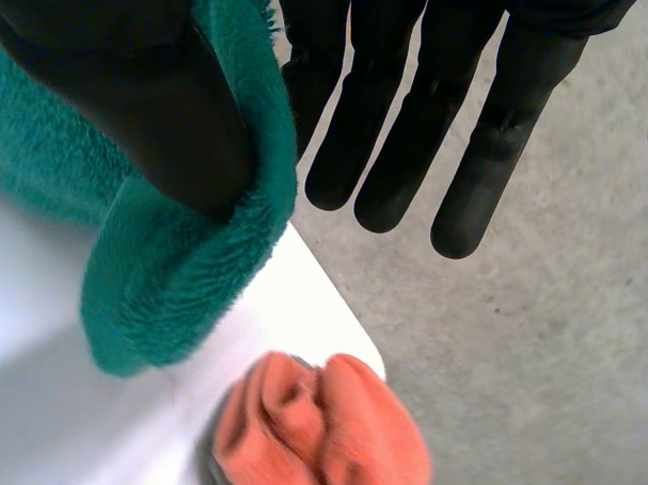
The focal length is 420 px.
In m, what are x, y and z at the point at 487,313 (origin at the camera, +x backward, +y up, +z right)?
(-0.671, -0.115, 0.261)

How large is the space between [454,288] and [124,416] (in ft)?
1.676

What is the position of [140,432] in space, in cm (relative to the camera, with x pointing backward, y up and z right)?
(-32.3, -14.7, -14.2)

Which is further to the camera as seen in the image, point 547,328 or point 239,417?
point 547,328

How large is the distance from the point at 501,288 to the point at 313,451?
46.2 cm

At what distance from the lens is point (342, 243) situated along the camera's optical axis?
71.2cm

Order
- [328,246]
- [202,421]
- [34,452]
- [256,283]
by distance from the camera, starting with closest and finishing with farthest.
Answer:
[34,452] < [202,421] < [256,283] < [328,246]

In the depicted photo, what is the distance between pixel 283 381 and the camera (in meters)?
0.389

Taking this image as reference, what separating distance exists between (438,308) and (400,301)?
0.203 feet

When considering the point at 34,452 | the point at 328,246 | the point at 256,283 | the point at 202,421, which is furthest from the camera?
the point at 328,246

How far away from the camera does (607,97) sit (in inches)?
20.68

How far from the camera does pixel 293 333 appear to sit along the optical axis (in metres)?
0.554

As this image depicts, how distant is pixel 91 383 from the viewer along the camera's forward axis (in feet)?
1.028

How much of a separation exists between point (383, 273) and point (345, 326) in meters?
0.109

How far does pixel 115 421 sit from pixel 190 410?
0.068 meters

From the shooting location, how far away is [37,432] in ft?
0.896

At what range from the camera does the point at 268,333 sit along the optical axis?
20.11 inches

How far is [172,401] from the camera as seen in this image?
0.358 meters

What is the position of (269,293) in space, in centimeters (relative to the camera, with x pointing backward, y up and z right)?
(-55.6, -6.8, -7.2)

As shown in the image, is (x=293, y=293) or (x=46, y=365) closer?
(x=46, y=365)

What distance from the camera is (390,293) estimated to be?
0.711 meters

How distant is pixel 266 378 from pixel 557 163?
0.480 meters

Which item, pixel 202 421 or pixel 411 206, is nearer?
pixel 202 421
